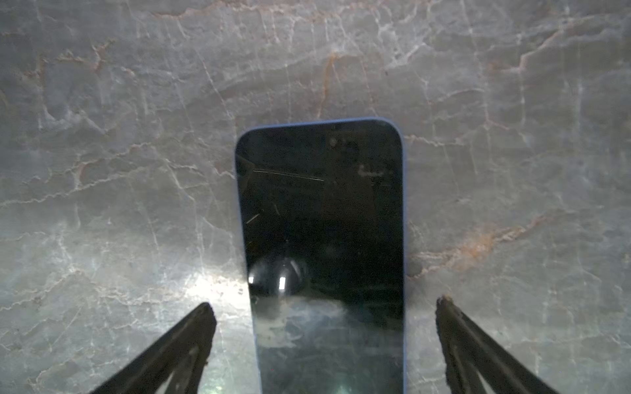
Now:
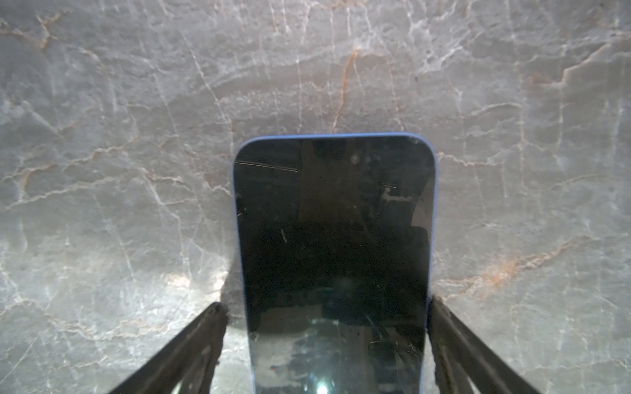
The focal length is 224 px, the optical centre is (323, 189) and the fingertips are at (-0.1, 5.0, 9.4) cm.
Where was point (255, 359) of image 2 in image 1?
[256, 321]
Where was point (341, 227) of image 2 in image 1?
[325, 201]
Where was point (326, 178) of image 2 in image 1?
[310, 159]
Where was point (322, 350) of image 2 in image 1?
[313, 314]
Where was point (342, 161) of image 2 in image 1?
[323, 144]
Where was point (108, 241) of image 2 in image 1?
[140, 220]
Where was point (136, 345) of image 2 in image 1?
[160, 310]
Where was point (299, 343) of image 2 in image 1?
[293, 306]
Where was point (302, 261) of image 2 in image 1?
[293, 232]
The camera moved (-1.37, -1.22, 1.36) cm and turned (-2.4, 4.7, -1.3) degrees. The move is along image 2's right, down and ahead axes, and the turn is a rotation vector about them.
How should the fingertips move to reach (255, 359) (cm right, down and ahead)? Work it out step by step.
In image 1: (256, 321)
Lens distortion: small
Without the rotation = (256, 321) rotated by (2.4, -4.7, 1.3) degrees = (234, 310)
Shift in y = 310 - 359 = -49 px
Pixels from centre = 310 - 189 = 121 px
Depth = (focal length · move down - pixels from centre · move ahead) / shift = (224 · (-1.22) - 121 · 1.36) / (-49) = (-273.28 - 164.56) / (-49) = -437.84 / (-49) = 8.9 cm
Right of the camera ≈ -2.7 cm
Down from the camera ≈ 6.4 cm
From the fingertips = (right, down, depth) - fingertips = (-2.7, 6.4, 8.9) - (-0.1, 5.0, 9.4) = (-2.6, 1.4, -0.5) cm
Would the fingertips close on that exact spot? maybe
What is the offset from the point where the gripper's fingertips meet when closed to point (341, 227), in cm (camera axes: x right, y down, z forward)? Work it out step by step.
In image 1: (325, 201)
Lens distortion: small
Without the rotation = (325, 201) rotated by (2.4, -4.7, 1.3) degrees = (306, 191)
Shift in y = 191 - 227 = -36 px
Pixels from centre = 191 - 189 = 2 px
Depth = (focal length · move down - pixels from centre · move ahead) / shift = (224 · (-1.22) - 2 · 1.36) / (-36) = (-273.28 - 2.72) / (-36) = -276 / (-36) = 7.7 cm
Right of the camera = (x - centre x) · depth / focal length = (341 - 323) · 7.7 / 224 = 0.6 cm
Down from the camera = (y - centre y) · depth / focal length = (227 - 189) · 7.7 / 224 = 1.3 cm
From the fingertips = (right, down, depth) - fingertips = (0.6, 1.3, 7.7) - (-0.1, 5.0, 9.4) = (0.7, -3.7, -1.7) cm
Would the fingertips close on that exact spot? no
